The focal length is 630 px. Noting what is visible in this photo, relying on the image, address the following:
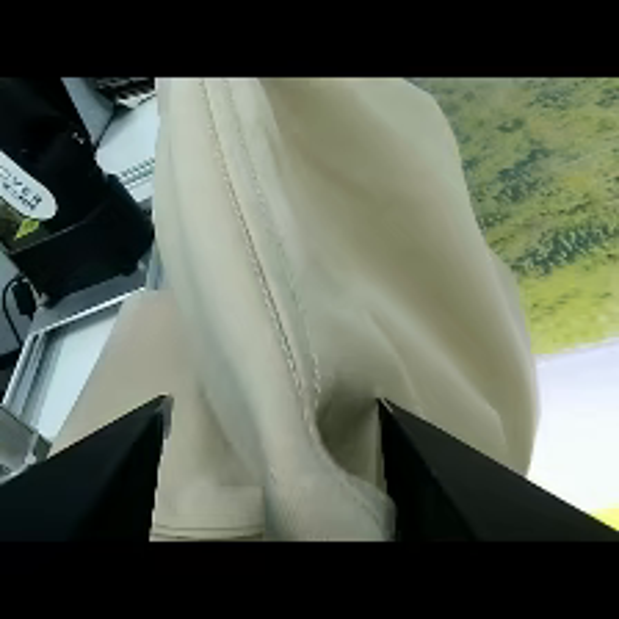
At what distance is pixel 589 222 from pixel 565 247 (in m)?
0.027

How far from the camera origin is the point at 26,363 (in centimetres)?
69.4

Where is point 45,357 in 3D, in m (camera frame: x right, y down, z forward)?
(-0.244, 0.015, 0.692)

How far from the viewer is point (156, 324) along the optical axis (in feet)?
1.620

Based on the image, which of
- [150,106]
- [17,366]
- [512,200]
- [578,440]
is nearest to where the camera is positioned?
[578,440]

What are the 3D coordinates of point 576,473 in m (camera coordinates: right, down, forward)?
(0.163, 0.069, 0.336)

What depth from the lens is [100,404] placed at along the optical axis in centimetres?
46.1

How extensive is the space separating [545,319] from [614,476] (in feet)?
0.394

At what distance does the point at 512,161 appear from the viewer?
0.534 m

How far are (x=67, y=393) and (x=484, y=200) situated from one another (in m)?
0.423

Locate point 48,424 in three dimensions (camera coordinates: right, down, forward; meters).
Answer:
(-0.211, 0.077, 0.606)

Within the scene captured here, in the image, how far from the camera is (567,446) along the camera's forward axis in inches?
13.71

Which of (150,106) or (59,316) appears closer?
(59,316)

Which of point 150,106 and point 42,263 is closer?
point 42,263

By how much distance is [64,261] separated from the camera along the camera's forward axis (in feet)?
2.299

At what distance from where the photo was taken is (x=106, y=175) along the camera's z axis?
2.286 ft

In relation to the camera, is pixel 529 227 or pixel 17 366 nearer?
pixel 529 227

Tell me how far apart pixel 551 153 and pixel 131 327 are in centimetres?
37.1

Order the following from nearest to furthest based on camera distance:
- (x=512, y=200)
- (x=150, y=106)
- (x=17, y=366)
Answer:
(x=512, y=200), (x=17, y=366), (x=150, y=106)

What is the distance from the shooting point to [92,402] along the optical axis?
0.469 metres

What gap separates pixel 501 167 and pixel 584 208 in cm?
9.8

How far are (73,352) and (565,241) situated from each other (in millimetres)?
481

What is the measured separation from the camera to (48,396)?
638 mm
